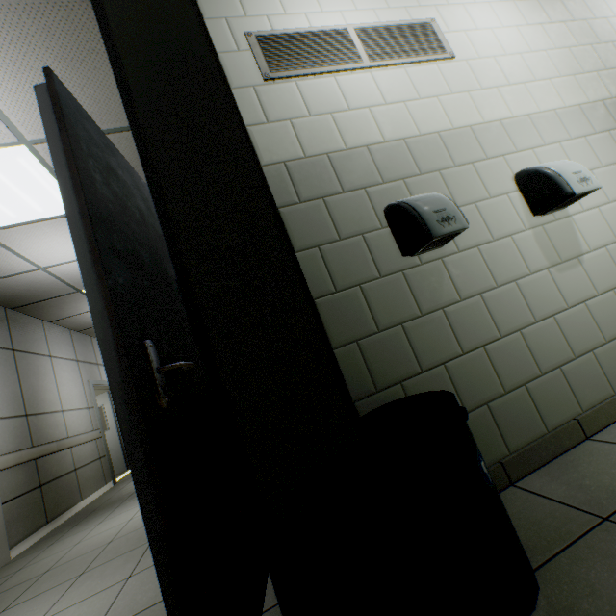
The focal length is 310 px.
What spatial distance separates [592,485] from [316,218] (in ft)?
5.29

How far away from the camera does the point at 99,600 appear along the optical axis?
5.87 feet

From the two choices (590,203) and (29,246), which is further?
(29,246)

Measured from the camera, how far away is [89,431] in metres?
5.81

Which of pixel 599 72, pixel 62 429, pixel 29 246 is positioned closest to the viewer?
pixel 599 72

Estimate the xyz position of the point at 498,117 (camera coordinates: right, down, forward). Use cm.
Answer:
(124, -124, 201)

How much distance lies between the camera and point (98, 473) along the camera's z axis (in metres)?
5.79

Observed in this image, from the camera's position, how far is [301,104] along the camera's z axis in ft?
5.70

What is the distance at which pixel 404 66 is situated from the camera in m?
1.97

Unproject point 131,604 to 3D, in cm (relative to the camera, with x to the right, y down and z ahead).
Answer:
(-92, 155, 161)

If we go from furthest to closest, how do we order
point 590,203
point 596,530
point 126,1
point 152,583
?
point 590,203
point 152,583
point 596,530
point 126,1

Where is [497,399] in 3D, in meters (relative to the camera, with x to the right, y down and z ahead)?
(0.92, 0.45, 1.51)

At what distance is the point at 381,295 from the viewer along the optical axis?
5.02 ft

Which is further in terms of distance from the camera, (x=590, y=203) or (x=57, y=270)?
(x=57, y=270)

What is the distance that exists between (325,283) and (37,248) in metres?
4.10

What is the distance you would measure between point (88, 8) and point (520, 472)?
11.4 feet

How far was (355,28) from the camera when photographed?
1.94 m

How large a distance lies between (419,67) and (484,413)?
83.7 inches

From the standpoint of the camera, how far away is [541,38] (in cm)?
232

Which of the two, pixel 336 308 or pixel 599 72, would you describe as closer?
pixel 336 308

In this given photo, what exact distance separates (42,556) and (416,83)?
208 inches

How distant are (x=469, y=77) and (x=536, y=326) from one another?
1.70m

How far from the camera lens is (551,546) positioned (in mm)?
1006
